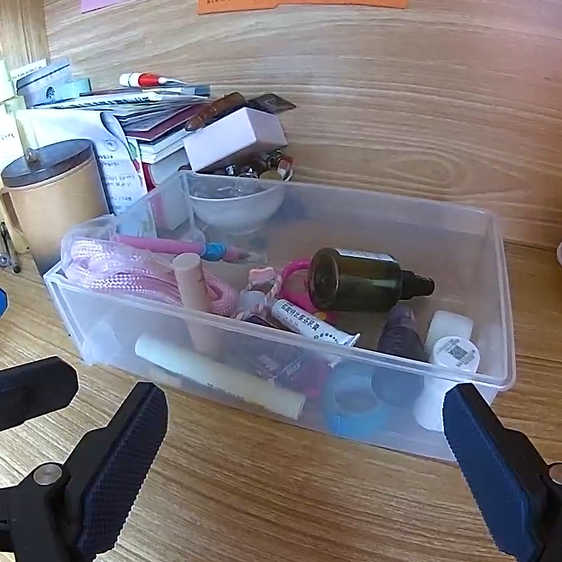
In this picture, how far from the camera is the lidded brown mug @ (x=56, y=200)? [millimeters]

Around 292 millimeters.

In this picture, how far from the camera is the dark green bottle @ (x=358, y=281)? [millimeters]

Around 256 millimeters.

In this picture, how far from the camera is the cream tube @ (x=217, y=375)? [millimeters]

Around 216 millimeters.

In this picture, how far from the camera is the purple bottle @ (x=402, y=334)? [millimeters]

Around 221 millimeters.

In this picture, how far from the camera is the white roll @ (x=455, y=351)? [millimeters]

Around 195 millimeters.

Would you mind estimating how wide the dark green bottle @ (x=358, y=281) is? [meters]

Around 0.040 meters.

